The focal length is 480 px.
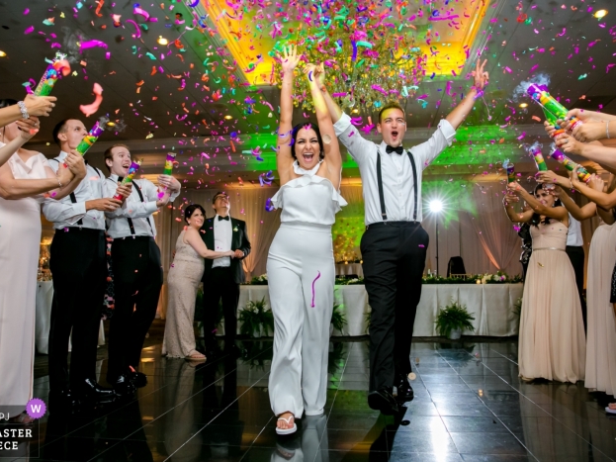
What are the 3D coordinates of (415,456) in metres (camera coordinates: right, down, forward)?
(0.51, 1.07, 2.24)

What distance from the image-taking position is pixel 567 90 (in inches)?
345

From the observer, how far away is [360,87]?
607 centimetres

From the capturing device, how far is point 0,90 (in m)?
8.66

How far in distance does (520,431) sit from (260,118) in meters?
9.14

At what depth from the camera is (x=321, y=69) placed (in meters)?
2.91

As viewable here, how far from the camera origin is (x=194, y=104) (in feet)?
31.6

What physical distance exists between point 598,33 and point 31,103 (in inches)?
287

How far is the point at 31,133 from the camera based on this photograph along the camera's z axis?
2352 millimetres

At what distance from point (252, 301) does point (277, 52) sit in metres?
5.55

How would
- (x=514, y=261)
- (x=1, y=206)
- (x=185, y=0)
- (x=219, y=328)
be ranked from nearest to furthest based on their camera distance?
(x=1, y=206) → (x=185, y=0) → (x=219, y=328) → (x=514, y=261)

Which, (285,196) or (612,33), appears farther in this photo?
(612,33)

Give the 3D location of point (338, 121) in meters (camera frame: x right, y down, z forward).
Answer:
(0.21, -0.74, 3.22)

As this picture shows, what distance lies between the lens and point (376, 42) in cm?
563

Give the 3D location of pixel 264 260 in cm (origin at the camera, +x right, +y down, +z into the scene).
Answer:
(-150, 103, 1651)

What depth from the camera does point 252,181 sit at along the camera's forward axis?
1490 cm

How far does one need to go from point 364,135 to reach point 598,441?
9985 mm

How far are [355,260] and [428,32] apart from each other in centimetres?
774

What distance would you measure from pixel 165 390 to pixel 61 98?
23.6 ft

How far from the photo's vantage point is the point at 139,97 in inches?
361

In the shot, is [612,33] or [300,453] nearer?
[300,453]

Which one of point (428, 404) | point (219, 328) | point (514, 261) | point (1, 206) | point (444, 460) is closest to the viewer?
point (444, 460)

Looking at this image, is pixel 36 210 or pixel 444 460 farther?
pixel 36 210
